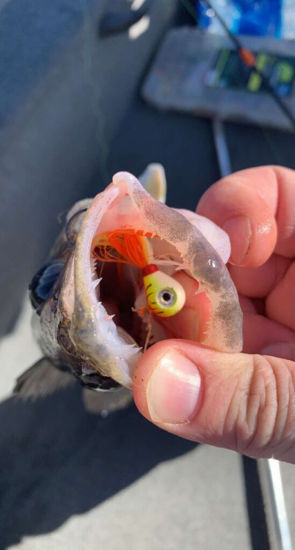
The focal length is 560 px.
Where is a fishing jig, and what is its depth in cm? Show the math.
Pixel: (144, 260)
Edge pixels: (109, 233), (180, 310)
Span in pixels = √((180 - 109)² + (310 - 233)²) = 105 px
Physical span ≈ 2.5 cm
Depth = focal length × physical span / span in pixels = 560 × 2.5 / 105 = 13.3 cm
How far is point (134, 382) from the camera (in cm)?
12.1
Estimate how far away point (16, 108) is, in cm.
18.2
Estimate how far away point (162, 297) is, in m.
0.131
